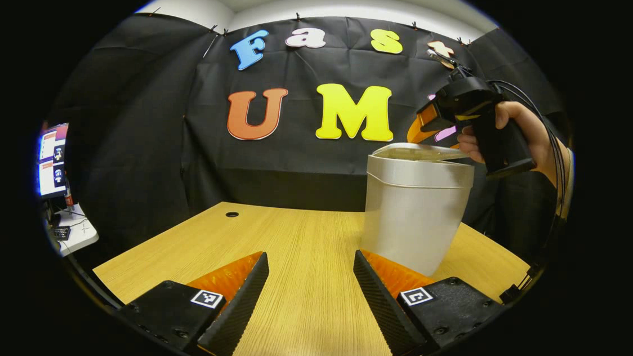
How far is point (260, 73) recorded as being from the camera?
68.2cm

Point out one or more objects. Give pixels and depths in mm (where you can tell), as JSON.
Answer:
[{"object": "cable", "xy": [557, 183]}, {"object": "small white side table", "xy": [84, 234]}, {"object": "wooden table", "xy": [270, 244], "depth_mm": 408}, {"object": "white desktop garbage bin", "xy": [413, 216], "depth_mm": 247}]

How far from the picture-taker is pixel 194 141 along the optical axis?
2.201 ft

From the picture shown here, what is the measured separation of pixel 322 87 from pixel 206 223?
74.1 cm

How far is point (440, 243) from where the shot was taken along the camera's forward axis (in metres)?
0.252

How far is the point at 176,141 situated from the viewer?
24.25 inches

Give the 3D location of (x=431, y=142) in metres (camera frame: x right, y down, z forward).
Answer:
(0.488, -0.171, 0.637)

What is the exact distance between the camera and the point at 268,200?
0.714 m

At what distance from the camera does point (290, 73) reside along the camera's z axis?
68.7cm

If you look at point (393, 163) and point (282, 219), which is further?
point (282, 219)

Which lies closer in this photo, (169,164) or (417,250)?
(417,250)

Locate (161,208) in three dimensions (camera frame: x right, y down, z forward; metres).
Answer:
(-0.682, 0.149, 0.564)

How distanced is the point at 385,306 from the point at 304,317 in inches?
8.01

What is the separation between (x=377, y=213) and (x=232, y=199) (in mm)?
646

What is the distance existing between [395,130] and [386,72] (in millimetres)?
341

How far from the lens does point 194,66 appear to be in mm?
568

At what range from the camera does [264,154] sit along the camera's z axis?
69.9 cm
